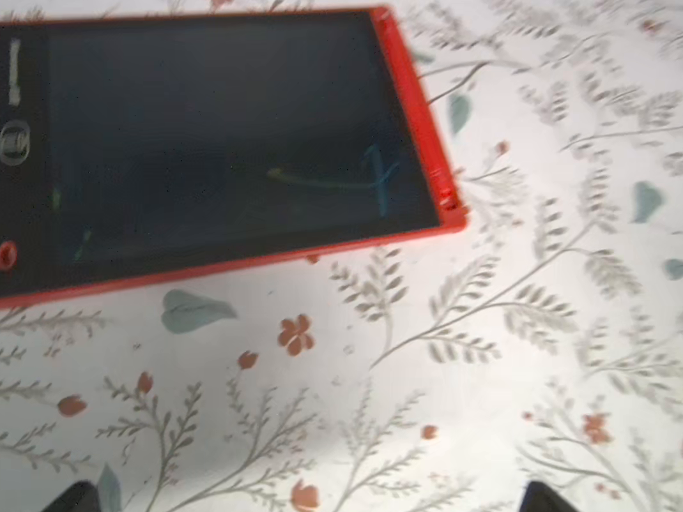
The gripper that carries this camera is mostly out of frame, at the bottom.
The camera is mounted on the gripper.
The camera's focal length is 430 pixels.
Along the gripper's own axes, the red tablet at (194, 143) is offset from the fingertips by 2.2 in left, 1.5 in up and 6.0 in forward.
